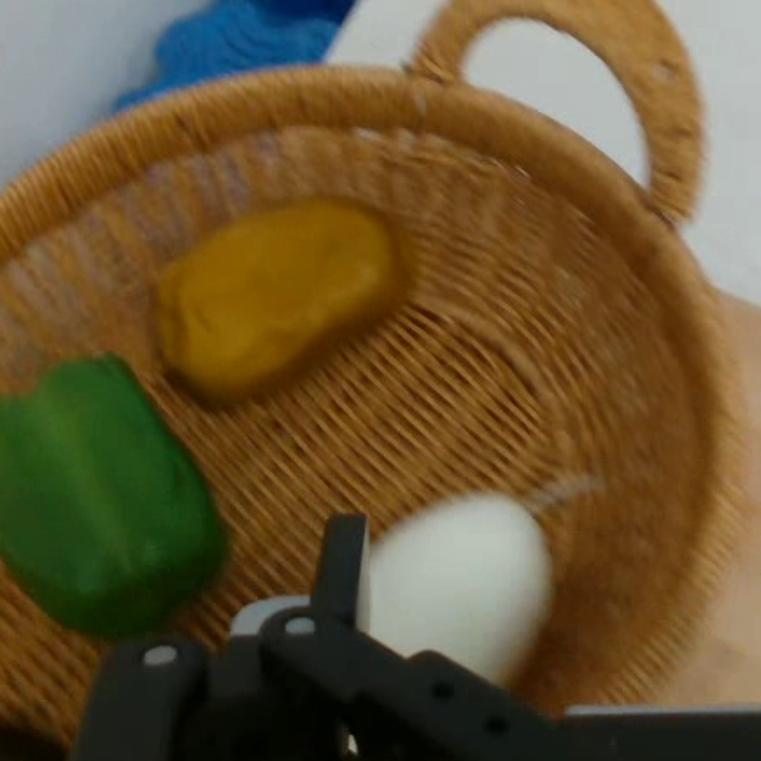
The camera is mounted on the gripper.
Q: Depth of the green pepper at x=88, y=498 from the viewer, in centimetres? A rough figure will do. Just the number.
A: 31
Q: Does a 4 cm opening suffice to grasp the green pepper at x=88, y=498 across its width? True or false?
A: False.
